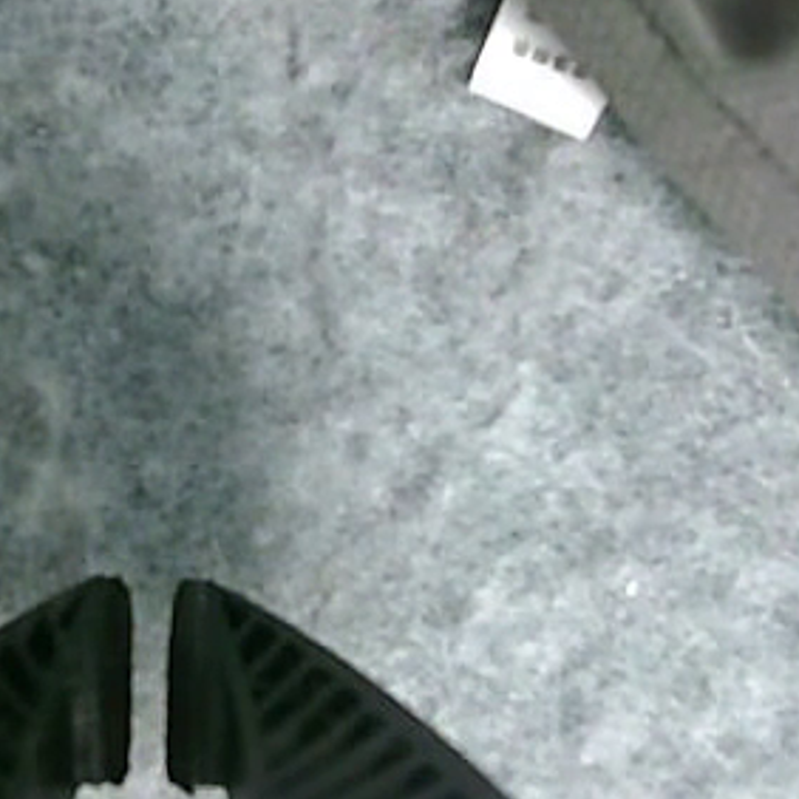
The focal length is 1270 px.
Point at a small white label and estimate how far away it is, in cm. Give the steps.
Location: (534, 66)
Endpoints: (485, 38), (603, 93)
Size in the image = √((603 − 485)² + (93 − 38)²) = 130 px
True size ≈ 1.4 cm
Distance = focal length × true size ÷ size in the image = 1270 × 1.4 ÷ 130 = 13.7 cm
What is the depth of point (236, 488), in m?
0.133
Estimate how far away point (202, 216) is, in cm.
13.4
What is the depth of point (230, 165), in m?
0.134
